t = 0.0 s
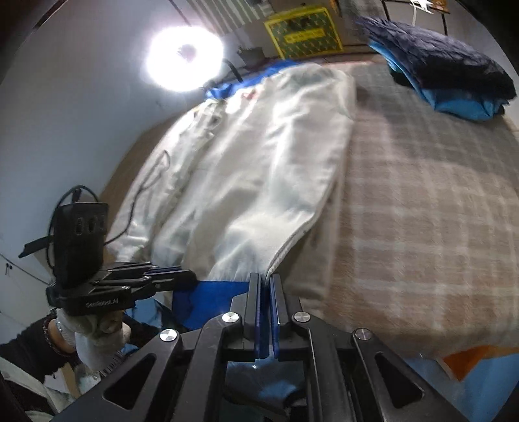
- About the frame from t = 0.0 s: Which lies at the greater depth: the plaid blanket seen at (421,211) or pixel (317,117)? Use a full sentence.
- Out of the plaid blanket seen at (421,211) and pixel (317,117), the one further from the camera is pixel (317,117).
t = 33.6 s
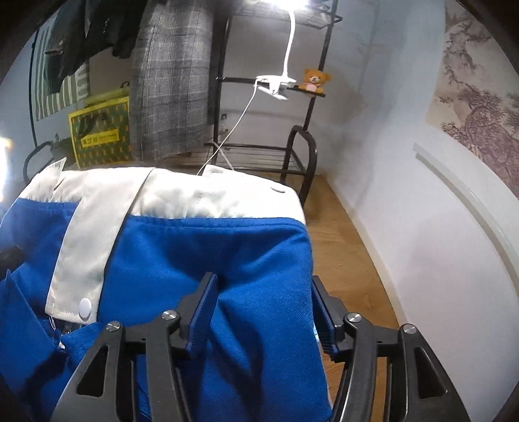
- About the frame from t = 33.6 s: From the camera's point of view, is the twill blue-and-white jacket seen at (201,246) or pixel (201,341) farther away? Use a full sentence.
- For pixel (201,341) versus the twill blue-and-white jacket seen at (201,246), the deeper object is the twill blue-and-white jacket seen at (201,246).
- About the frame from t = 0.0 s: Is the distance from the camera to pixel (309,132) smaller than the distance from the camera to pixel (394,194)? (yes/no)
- no
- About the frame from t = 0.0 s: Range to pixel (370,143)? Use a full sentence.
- The range from the camera to pixel (370,143) is 20.7 cm.
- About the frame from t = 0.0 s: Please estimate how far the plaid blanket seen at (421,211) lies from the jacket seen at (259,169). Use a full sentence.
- distance from the plaid blanket seen at (421,211) to the jacket seen at (259,169) is roughly 20.5 cm
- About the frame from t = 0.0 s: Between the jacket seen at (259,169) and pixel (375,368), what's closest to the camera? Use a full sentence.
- Between the jacket seen at (259,169) and pixel (375,368), the lens is nearest to pixel (375,368).
